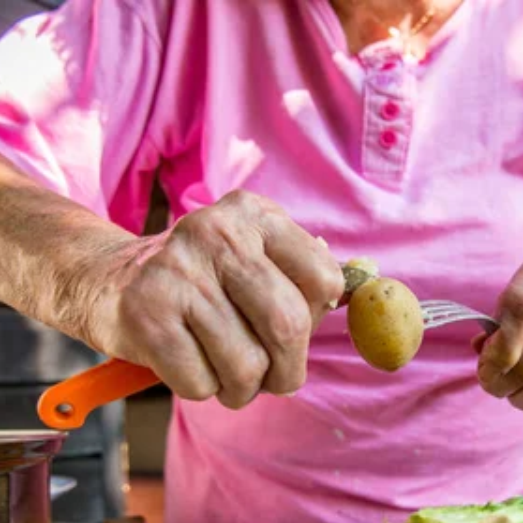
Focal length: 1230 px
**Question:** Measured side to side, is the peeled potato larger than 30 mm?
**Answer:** yes

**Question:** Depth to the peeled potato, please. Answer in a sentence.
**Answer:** Its depth is about 753 mm.

